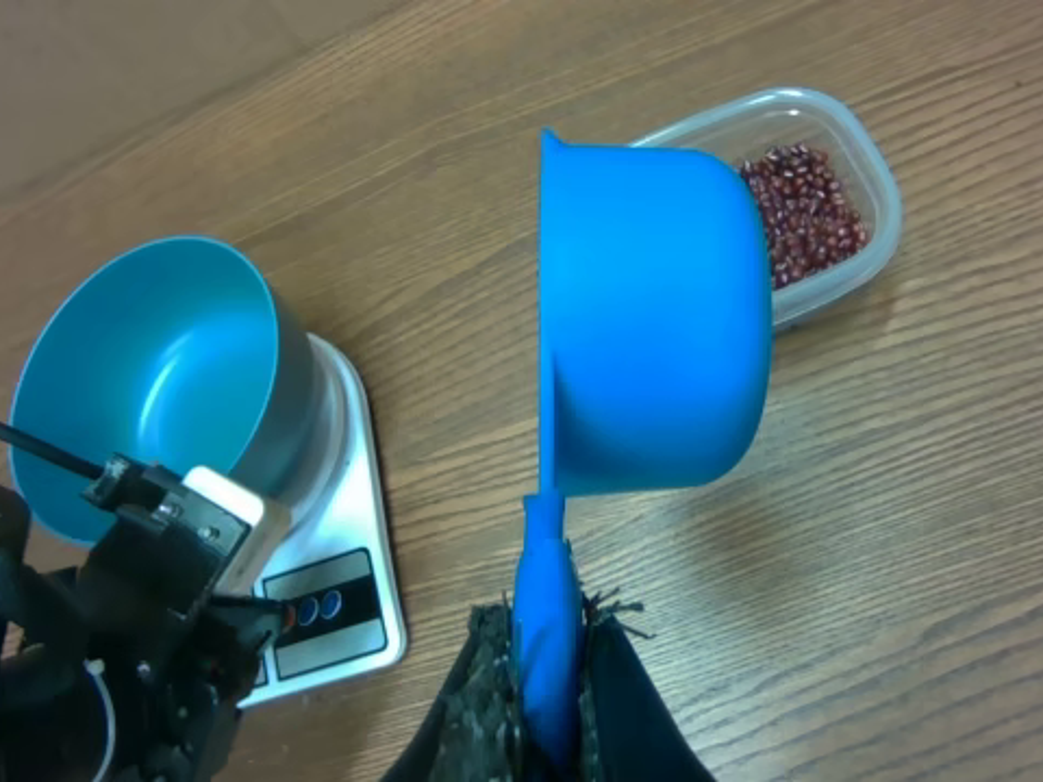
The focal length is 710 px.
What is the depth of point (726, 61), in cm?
45.7
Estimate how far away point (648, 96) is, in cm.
46.4
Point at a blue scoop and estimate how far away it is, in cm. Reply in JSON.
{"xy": [694, 366], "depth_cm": 10.5}
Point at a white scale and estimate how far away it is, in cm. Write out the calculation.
Pixel: (327, 576)
Opposite edges: (321, 682), (360, 378)
Apparent size = √((360 - 321)² + (682 - 378)²) = 306 px
Real size ≈ 17.0 cm
Depth = focal length · real size / apparent size = 710 · 17.0 / 306 = 39.4 cm
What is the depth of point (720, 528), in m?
0.36
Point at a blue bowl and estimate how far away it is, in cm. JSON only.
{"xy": [168, 379], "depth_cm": 43.0}
